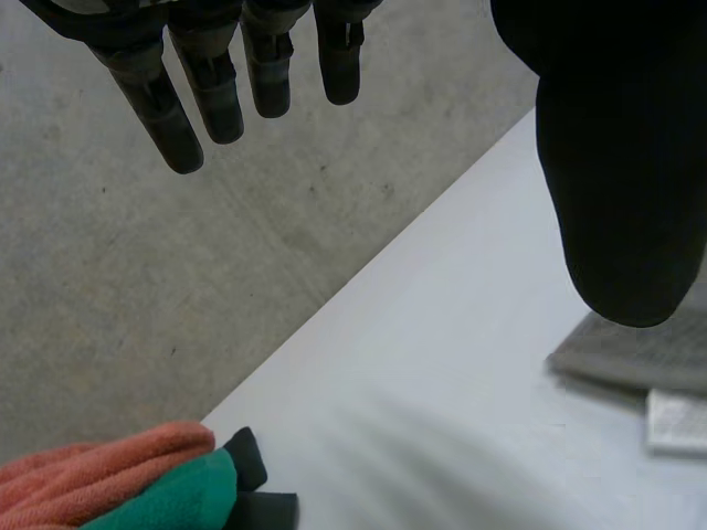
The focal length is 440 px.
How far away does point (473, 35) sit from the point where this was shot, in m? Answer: around 0.834m
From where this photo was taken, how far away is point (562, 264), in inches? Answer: around 14.9in
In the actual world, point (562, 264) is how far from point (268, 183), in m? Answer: around 0.432m
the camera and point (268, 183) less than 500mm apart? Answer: no
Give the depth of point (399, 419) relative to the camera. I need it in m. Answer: around 0.337m
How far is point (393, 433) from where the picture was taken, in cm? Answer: around 32.9cm
